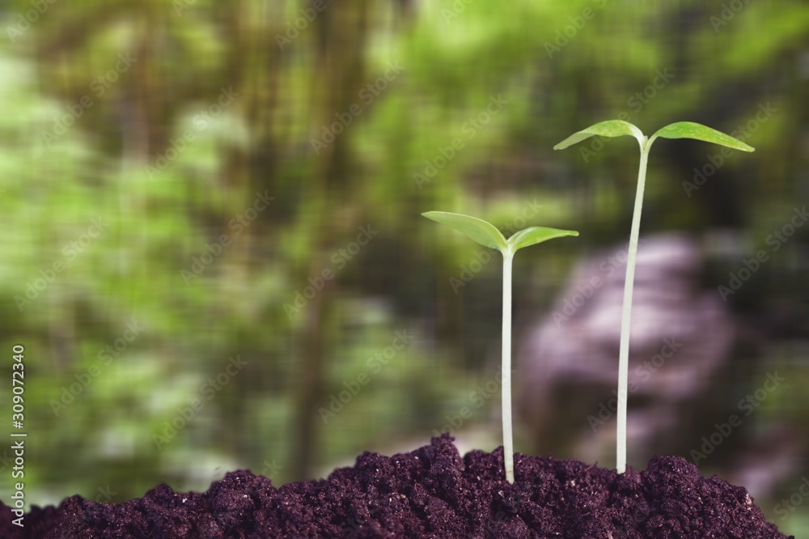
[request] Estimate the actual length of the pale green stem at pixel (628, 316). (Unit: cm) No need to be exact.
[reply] Roughly 6 cm
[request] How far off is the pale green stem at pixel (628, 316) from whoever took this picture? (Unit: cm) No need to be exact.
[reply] Roughly 20 cm
